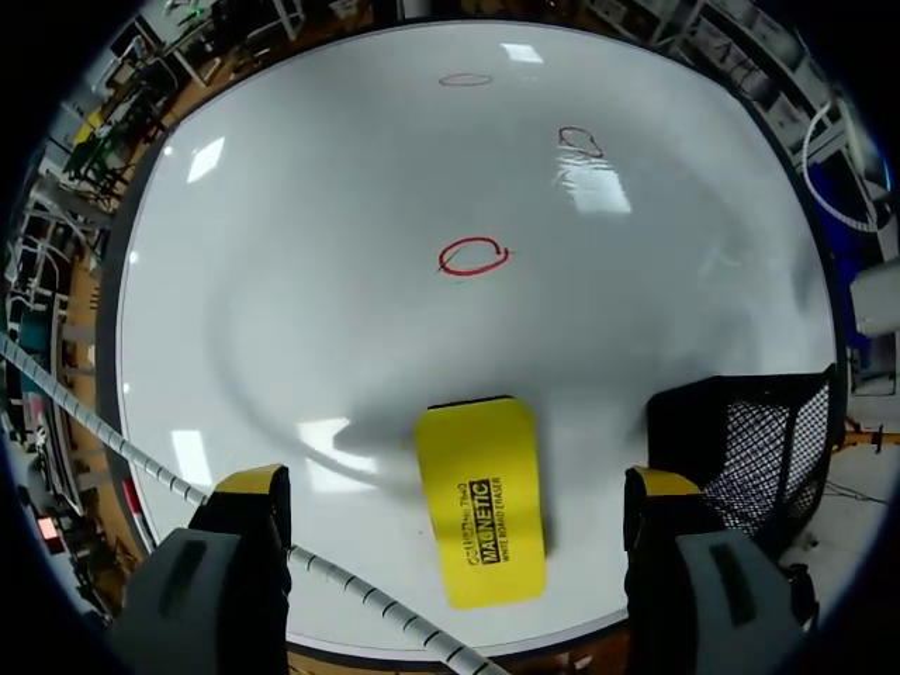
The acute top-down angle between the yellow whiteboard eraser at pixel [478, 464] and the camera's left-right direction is 82 degrees.
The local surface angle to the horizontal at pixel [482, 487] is 1 degree.
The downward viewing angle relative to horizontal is 83 degrees.
